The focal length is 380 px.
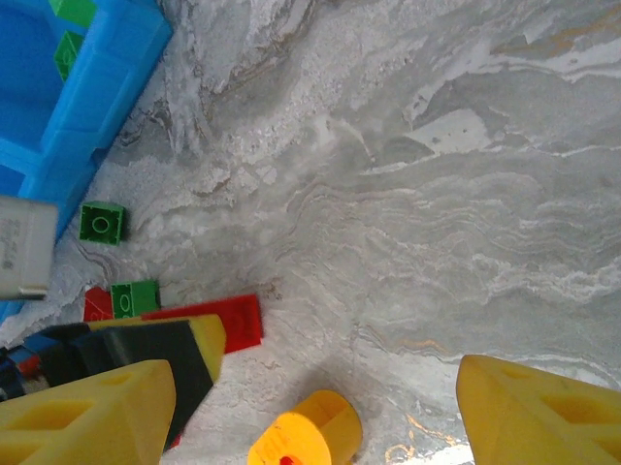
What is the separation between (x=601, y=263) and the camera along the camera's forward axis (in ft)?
0.460

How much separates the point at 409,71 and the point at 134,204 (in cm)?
24.8

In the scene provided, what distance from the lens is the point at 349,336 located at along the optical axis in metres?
0.204

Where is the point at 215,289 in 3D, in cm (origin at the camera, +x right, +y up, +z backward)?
(-6.7, -3.9, -26.4)

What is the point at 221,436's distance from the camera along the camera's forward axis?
0.870 ft

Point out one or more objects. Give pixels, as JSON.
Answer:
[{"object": "orange ring", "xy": [303, 438]}]

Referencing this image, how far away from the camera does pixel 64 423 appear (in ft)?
0.236

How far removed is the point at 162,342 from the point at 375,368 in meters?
0.106

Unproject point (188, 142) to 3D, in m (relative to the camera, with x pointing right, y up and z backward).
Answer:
(-0.090, 0.066, -0.276)

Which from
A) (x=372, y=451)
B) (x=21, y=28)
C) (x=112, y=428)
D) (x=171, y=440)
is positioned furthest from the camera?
(x=21, y=28)

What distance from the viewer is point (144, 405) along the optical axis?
7.9 centimetres

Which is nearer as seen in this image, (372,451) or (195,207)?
(372,451)

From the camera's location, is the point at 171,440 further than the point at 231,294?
No

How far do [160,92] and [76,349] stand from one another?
213 mm

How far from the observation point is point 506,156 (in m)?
0.158

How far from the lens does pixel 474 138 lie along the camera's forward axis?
0.165 m

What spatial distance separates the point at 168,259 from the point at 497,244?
0.233 metres

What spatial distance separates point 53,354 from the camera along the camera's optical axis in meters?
0.145
